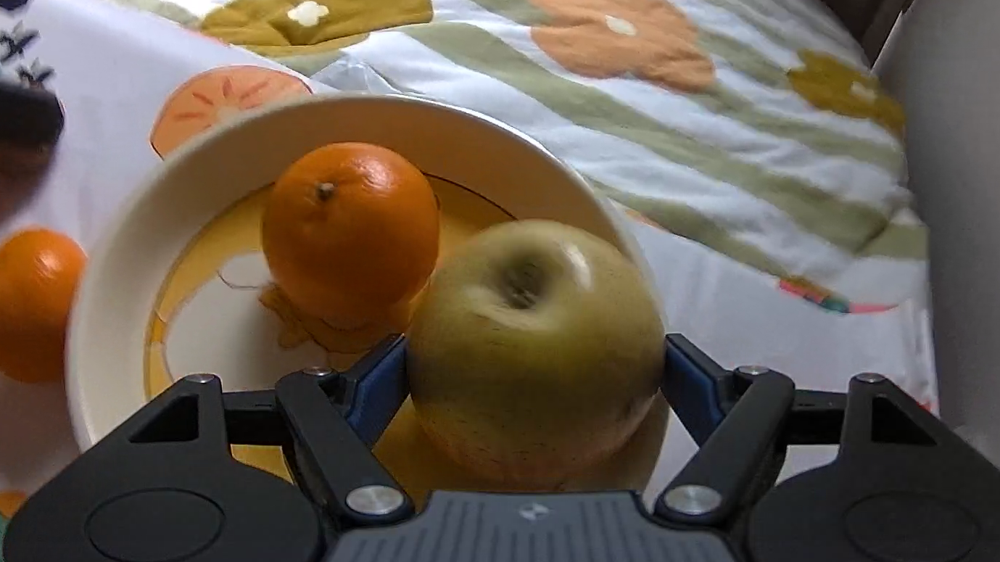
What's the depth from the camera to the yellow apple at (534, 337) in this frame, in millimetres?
About 110 millimetres.
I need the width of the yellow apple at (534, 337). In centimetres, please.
Roughly 5.9 centimetres.
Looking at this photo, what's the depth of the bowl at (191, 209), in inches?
I'd say 7.0 inches.
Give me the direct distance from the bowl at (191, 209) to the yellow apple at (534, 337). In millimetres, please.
The distance is about 151 millimetres.
